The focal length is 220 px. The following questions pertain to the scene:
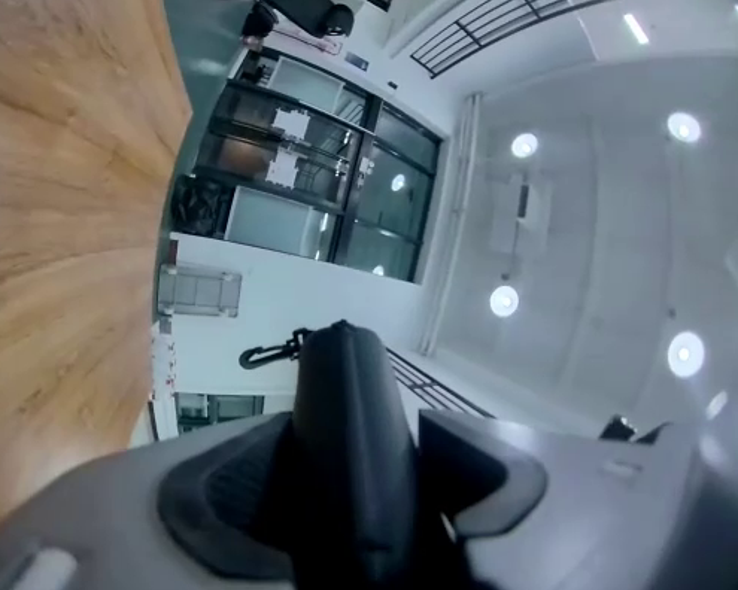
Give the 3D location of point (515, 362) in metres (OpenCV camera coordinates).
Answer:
(2.329, 1.055, 3.179)

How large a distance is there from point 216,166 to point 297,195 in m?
1.215

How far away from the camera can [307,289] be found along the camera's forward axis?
3180 mm

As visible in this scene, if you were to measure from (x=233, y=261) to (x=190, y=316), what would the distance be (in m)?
0.922

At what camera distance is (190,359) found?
242.9 cm

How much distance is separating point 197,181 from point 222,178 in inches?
16.61

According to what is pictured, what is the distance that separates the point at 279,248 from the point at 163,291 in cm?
168.4

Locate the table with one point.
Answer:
[0,225]

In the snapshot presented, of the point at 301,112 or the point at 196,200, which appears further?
the point at 301,112

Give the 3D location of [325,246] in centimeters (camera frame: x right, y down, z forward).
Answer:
(-68.8, -78.6, 353.2)

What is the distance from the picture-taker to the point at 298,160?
2963 mm

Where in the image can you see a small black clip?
[269,356]

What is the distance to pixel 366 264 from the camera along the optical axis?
391.7 centimetres

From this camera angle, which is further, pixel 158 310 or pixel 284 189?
pixel 284 189

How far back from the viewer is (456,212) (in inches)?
158.05

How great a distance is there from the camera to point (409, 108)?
10.861 feet

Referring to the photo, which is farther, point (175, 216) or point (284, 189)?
point (284, 189)

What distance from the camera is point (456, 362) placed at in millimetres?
3805

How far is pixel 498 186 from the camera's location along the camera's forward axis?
362.5 cm

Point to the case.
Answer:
(349, 419)
